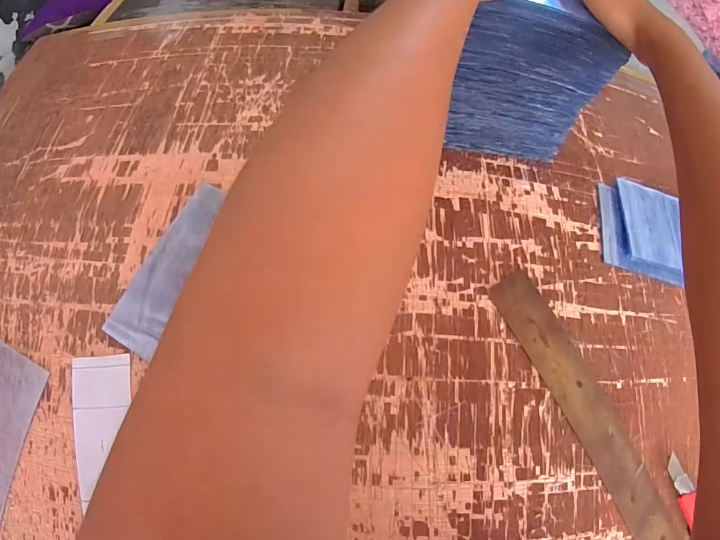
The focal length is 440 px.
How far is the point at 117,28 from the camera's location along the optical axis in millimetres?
540

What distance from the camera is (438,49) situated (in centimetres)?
18.8

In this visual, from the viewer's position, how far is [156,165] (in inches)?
16.56

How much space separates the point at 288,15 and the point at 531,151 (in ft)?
1.29

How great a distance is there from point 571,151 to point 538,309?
22.5 centimetres

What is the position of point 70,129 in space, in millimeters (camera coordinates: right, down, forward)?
(-361, -182, 439)

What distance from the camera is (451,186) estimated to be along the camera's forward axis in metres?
0.43

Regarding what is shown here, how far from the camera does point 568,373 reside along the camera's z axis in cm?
35.2

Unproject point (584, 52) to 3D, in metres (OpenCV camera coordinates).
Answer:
(0.193, -0.196, 0.314)

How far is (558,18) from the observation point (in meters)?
0.28

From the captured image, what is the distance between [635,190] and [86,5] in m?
1.14

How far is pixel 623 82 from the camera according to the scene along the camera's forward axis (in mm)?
562

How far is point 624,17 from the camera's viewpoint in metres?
0.26

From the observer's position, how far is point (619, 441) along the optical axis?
327 mm

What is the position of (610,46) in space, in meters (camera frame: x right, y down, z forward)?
(0.213, -0.200, 0.300)

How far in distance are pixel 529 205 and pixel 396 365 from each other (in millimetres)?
222

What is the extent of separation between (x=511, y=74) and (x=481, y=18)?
0.07 meters
